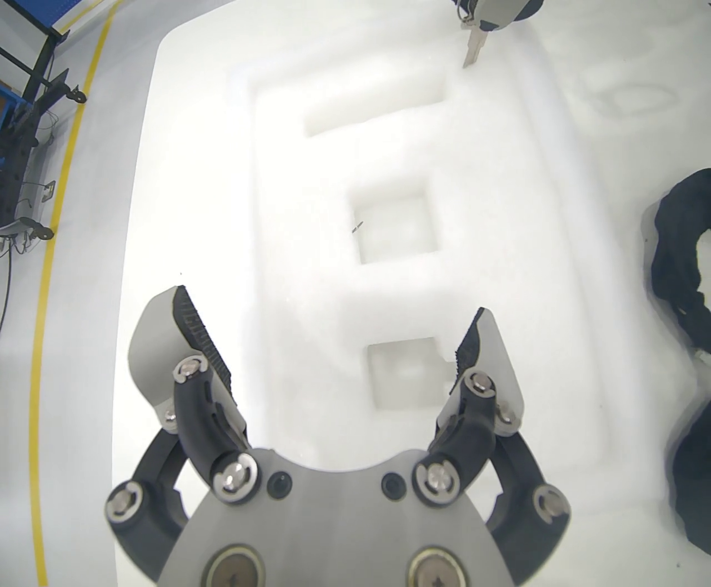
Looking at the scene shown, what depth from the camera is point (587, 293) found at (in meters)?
0.163

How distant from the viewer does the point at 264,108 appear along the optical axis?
0.831 ft

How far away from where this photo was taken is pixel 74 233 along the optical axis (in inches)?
51.68

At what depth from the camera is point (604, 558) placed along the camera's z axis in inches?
5.16

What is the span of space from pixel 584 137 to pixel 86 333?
5.479ft

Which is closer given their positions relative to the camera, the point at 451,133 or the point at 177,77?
the point at 451,133

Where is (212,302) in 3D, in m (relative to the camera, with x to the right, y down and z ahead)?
(-0.108, 0.003, 0.224)

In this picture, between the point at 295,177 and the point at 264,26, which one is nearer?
the point at 295,177

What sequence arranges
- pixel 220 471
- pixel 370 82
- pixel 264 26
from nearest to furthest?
pixel 220 471 < pixel 370 82 < pixel 264 26

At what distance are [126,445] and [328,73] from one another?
38.3cm

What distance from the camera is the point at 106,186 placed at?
1302 mm

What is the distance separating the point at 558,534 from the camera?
59mm

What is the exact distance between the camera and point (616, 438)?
144 millimetres

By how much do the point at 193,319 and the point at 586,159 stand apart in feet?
0.883

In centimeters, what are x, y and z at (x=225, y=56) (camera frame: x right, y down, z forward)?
(-12.9, -27.3, 28.3)

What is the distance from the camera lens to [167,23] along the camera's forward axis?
4.825 ft

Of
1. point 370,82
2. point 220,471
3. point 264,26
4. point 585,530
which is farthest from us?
point 264,26

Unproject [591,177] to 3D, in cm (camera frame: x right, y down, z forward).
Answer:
(17.9, -8.6, 17.6)

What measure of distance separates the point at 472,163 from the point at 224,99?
258 millimetres

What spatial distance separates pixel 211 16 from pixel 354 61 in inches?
9.17

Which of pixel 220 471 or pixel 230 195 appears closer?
pixel 220 471

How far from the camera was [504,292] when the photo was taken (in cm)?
17.4

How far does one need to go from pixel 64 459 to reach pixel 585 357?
1804mm
